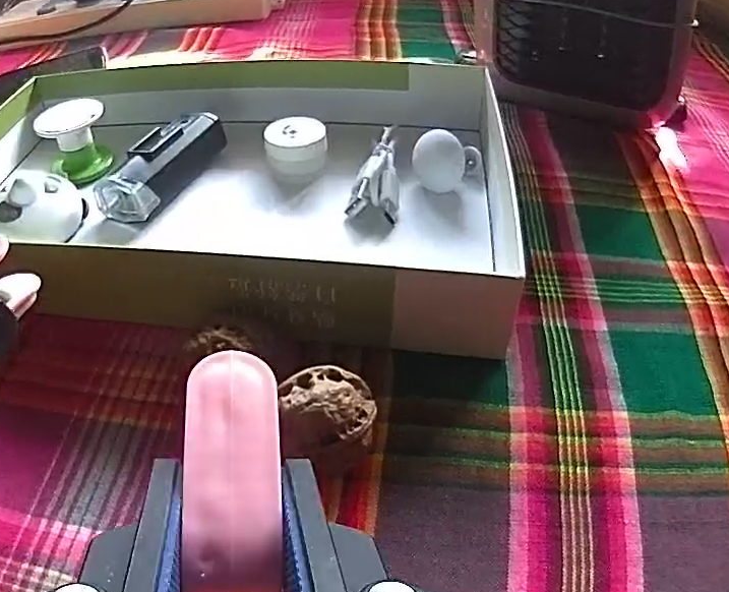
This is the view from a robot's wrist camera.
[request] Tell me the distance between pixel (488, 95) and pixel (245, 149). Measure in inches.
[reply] Roughly 4.6 inches
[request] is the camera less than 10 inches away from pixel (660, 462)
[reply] Yes
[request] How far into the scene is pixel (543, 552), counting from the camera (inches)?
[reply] Roughly 6.0 inches
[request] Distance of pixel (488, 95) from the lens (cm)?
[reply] Roughly 26.9 centimetres
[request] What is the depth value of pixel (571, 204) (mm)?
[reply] Roughly 263 millimetres
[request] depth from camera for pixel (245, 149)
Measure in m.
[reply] Roughly 0.288 metres
